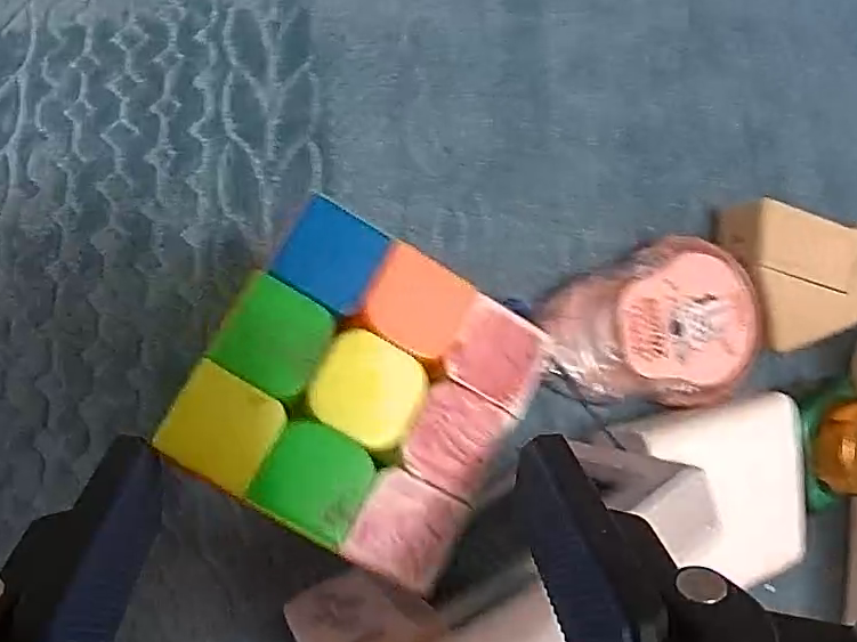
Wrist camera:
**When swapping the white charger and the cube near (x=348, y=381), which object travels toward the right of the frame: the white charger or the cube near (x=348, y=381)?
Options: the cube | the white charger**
the cube

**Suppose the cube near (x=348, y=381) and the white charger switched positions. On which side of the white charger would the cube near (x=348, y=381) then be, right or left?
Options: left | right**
right

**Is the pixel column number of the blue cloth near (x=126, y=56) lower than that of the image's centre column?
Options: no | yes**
yes

